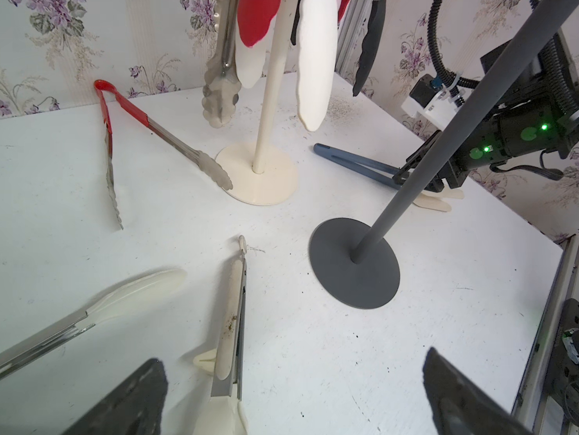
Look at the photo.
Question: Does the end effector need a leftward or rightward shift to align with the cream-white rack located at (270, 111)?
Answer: Going by the photo, left.

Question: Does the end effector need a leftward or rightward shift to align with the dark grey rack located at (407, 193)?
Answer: Going by the photo, right.

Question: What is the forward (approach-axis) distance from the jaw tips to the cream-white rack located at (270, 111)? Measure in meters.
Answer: About 0.309 m, forward only.

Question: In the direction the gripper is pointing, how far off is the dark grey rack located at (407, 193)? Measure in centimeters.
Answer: Roughly 19.2 cm.

